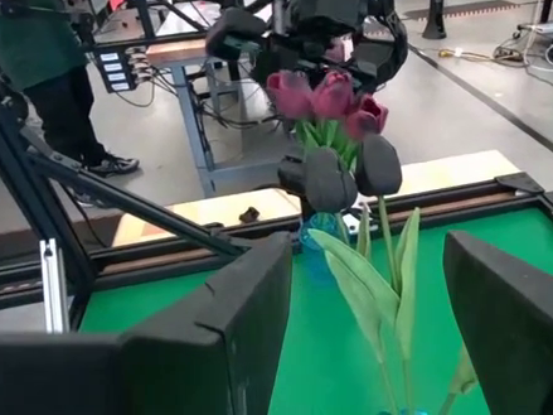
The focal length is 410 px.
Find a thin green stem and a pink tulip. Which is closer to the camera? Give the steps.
Thin green stem: pixel (397, 283), depth ~ 28.2 cm
Pink tulip: pixel (333, 95), depth ~ 38.9 cm
Compare the depths: 28.2 < 38.9
Answer: thin green stem
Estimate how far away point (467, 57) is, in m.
3.704
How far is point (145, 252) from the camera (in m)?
0.644
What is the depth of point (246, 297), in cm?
7.1
